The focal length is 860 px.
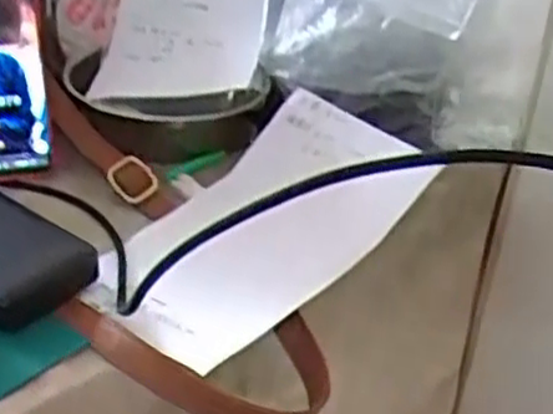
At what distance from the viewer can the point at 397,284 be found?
68.1 centimetres

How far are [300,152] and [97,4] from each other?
0.238 m

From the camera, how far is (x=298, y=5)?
2.134 feet

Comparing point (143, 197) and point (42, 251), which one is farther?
point (143, 197)

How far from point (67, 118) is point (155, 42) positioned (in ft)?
0.365

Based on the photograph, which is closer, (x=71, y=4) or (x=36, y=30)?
(x=36, y=30)

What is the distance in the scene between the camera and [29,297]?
475 millimetres

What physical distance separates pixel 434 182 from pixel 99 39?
0.334 m

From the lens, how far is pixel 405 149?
61.3cm

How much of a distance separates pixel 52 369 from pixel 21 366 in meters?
0.019

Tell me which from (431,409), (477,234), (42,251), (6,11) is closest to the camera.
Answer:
(42,251)

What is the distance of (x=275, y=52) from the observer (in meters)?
0.660

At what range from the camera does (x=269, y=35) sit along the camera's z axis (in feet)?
2.202

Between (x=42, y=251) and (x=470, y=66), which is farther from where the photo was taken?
(x=470, y=66)

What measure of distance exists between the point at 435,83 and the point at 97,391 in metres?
0.365

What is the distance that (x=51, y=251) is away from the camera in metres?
0.501

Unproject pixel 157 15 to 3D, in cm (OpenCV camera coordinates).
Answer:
(-10.0, -16.1, 71.5)

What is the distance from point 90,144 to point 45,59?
69 mm

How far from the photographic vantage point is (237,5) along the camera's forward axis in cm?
71.3

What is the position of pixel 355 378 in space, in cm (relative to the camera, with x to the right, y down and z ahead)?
(6.5, 14.1, 70.3)

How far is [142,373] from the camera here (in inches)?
17.95

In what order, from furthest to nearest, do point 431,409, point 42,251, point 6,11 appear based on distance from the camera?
point 431,409 → point 6,11 → point 42,251

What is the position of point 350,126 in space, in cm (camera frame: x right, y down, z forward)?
(5.4, -5.9, 62.6)
